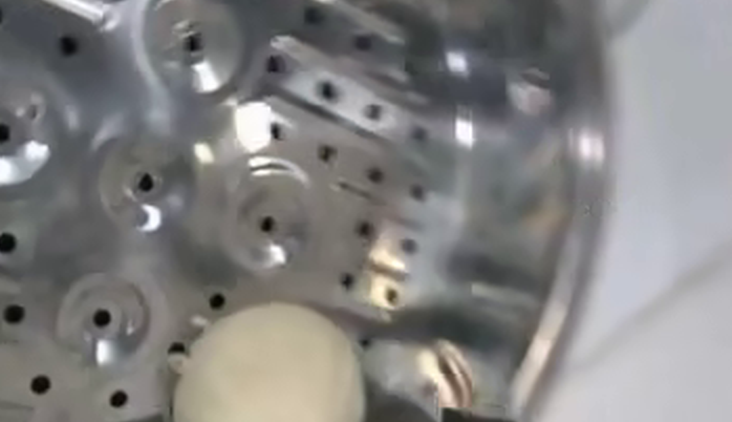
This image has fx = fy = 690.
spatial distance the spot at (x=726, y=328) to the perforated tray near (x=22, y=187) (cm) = 56.1
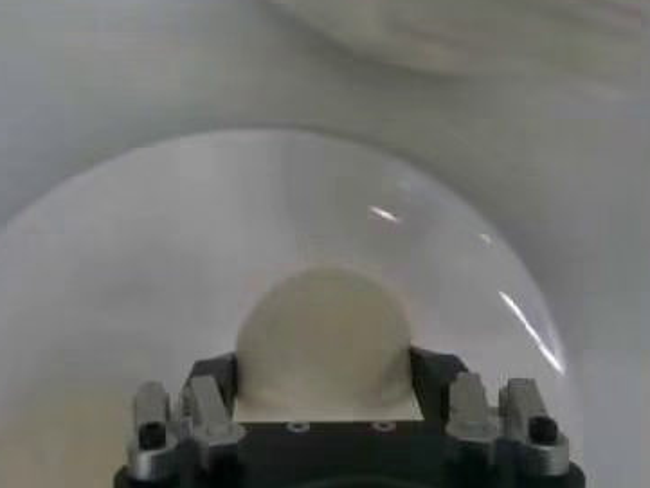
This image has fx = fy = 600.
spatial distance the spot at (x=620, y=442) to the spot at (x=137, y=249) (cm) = 27.5
